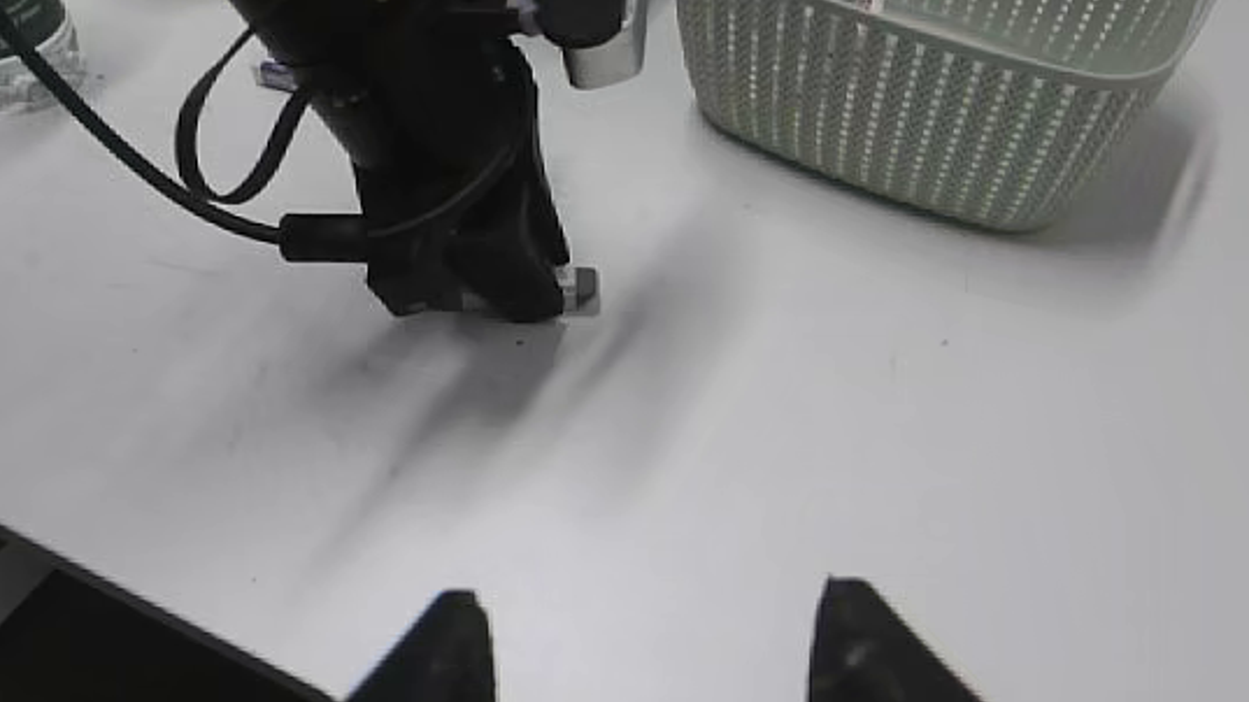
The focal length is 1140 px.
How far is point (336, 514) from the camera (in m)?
0.388
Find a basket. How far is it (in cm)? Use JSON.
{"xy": [957, 70], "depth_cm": 41.2}
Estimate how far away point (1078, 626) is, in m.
0.370
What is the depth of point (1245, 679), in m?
0.361
